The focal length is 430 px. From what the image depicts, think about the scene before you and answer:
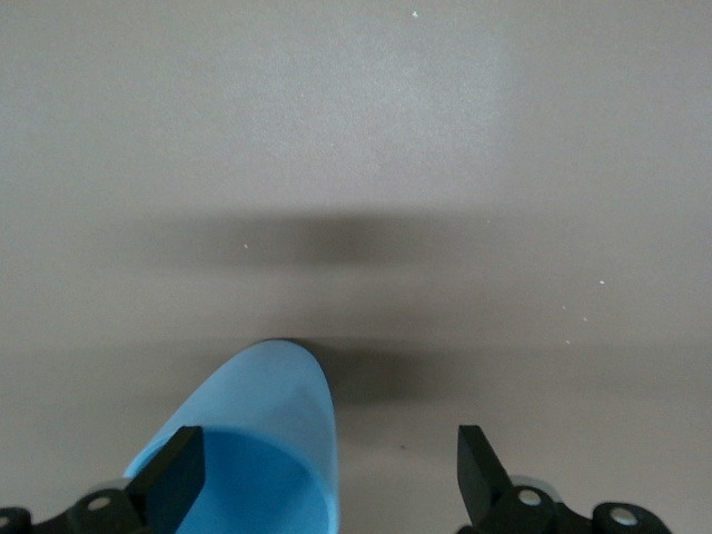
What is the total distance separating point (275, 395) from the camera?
0.597ft

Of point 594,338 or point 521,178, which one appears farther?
point 594,338

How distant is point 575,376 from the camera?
0.858 ft

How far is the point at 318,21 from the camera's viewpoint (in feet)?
0.691

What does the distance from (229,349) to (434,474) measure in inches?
6.02

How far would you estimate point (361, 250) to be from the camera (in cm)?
24.0

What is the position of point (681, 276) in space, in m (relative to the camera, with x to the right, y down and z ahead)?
(0.186, 0.003, 0.246)

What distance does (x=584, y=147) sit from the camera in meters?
0.228

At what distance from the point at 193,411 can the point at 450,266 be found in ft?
0.490

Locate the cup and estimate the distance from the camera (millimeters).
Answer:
[268, 423], 158 millimeters

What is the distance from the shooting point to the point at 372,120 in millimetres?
223

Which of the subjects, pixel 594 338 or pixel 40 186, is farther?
pixel 594 338

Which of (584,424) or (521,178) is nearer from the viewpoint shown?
(521,178)

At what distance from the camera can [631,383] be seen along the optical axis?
0.863 feet

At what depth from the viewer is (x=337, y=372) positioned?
0.847 feet

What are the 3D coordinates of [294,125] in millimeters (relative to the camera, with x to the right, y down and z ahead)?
(-34, -76, 223)

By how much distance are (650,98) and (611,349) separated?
14.2 cm

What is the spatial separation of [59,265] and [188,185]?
88mm
